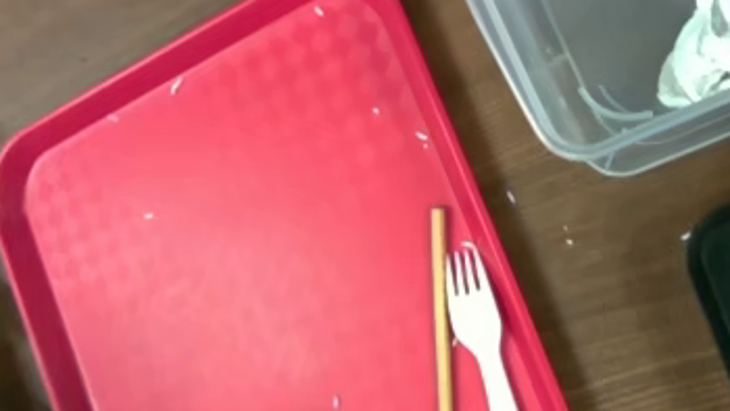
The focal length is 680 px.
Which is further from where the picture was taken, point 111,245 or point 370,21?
point 111,245

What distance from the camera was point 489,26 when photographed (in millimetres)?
258

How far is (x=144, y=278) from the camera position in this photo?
1.432 feet

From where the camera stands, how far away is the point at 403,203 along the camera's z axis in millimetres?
372

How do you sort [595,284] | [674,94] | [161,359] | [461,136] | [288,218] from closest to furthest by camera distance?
[674,94] → [595,284] → [461,136] → [288,218] → [161,359]

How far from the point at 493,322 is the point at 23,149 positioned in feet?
1.048

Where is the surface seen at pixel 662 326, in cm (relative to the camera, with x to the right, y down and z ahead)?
(14.9, 6.1, 32.0)

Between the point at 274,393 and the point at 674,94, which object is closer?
the point at 674,94

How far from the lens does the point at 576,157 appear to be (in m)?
0.242

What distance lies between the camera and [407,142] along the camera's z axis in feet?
1.218

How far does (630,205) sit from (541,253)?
0.052 m

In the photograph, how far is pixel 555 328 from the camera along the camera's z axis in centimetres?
34.1

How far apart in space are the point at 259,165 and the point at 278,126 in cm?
2.6

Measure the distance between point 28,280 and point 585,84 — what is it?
365 millimetres

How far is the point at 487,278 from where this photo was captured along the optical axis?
1.133 feet

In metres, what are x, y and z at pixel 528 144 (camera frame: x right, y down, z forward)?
(0.086, -0.032, 0.348)

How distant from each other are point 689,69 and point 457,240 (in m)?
0.143

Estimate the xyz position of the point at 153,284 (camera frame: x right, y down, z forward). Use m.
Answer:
(-0.127, 0.049, 0.434)

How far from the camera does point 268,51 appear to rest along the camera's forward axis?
1.329 ft

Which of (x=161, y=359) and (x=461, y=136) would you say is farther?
(x=161, y=359)

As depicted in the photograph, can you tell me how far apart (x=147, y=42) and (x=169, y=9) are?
26mm

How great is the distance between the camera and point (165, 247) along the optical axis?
1.413 ft

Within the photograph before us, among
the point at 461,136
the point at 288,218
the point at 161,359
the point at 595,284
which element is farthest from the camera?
the point at 161,359
